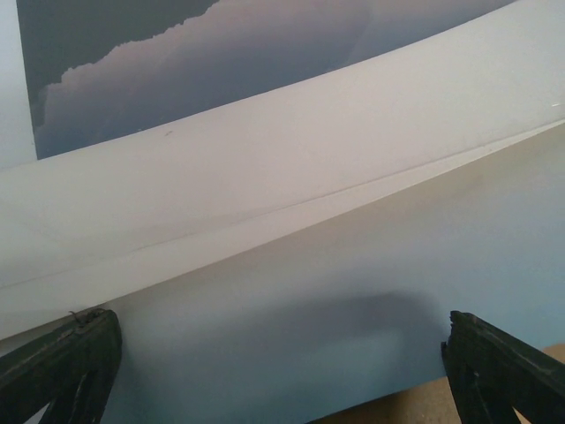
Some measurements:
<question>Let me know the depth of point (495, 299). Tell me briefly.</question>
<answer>In this image, the depth of point (495, 299) is roughly 11.9 cm.</answer>
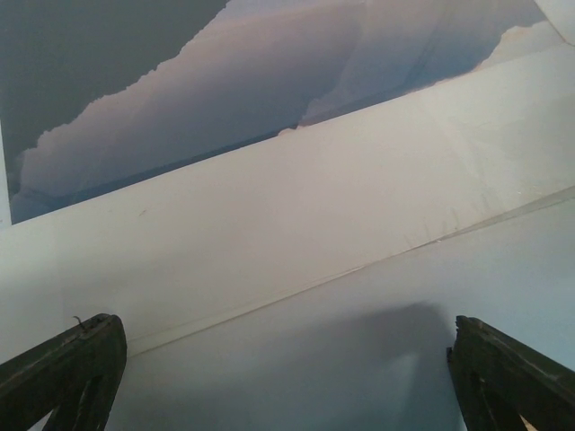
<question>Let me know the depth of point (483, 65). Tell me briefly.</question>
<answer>In this image, the depth of point (483, 65) is roughly 12.9 cm.</answer>
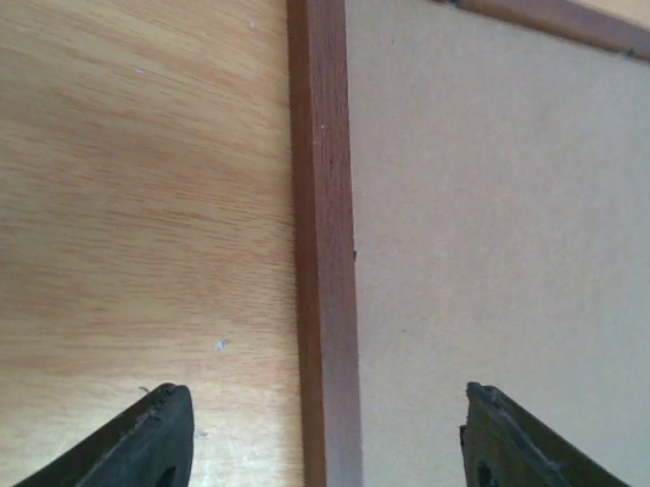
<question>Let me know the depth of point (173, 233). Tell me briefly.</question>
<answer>In this image, the depth of point (173, 233) is roughly 15.1 cm.</answer>
